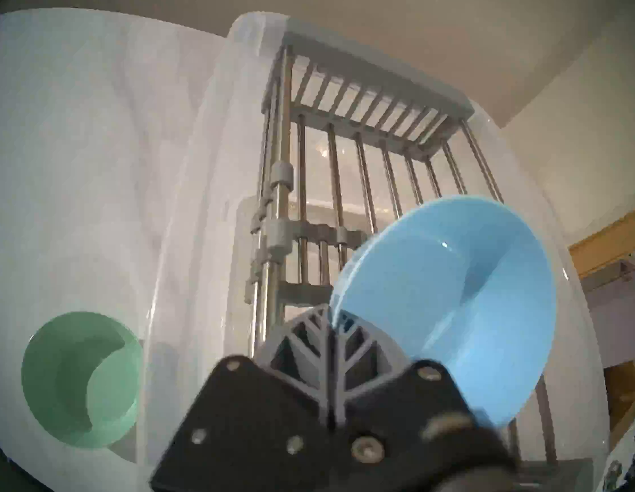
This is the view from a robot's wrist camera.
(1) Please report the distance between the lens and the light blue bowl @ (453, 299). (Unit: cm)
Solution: Estimated at 17.4 centimeters.
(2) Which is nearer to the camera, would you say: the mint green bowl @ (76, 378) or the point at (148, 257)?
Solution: It looks like the mint green bowl @ (76, 378) is nearer.
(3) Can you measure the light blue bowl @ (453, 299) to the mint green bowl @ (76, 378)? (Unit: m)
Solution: I'd say 0.339 meters.
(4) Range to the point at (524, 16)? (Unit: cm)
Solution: About 63.0 centimeters.
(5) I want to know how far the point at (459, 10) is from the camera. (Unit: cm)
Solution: It's roughly 66.2 centimeters from the lens.
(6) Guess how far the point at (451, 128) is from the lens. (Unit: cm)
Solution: Depth: 30.1 centimeters.
